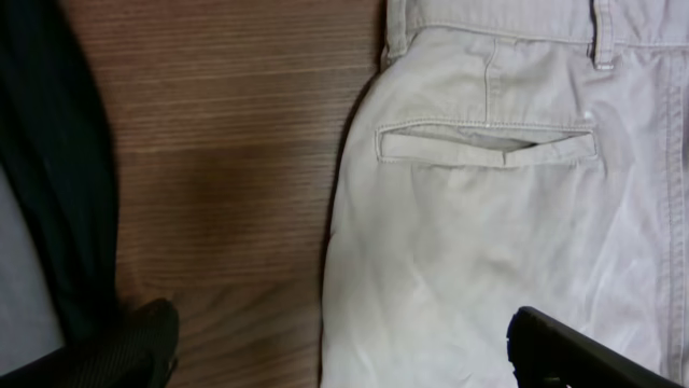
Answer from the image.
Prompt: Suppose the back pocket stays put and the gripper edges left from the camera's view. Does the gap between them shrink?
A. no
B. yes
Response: A. no

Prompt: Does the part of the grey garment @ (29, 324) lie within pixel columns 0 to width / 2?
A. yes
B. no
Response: A. yes

